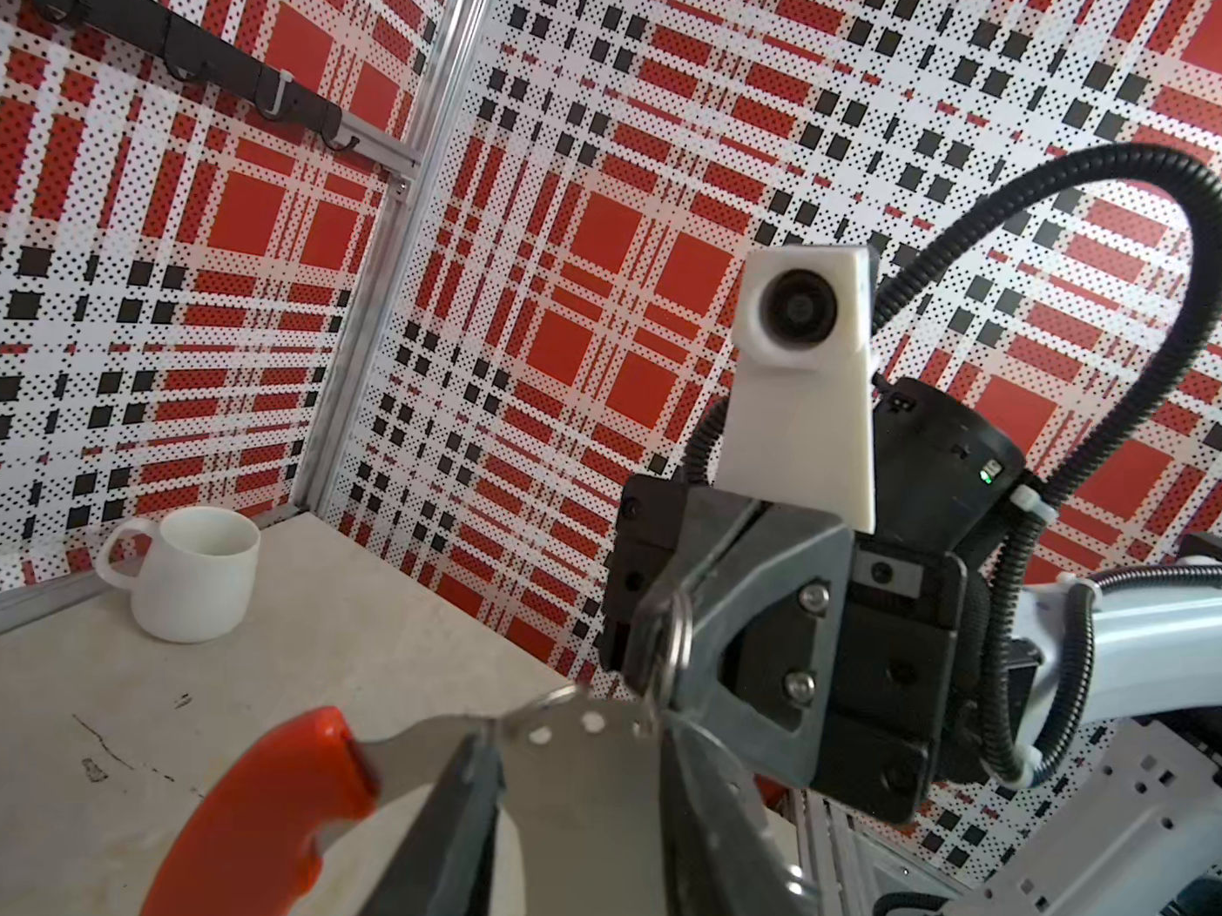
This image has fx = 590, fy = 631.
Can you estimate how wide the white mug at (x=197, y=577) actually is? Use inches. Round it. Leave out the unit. 6
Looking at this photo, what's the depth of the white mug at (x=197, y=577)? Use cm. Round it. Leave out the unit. 51
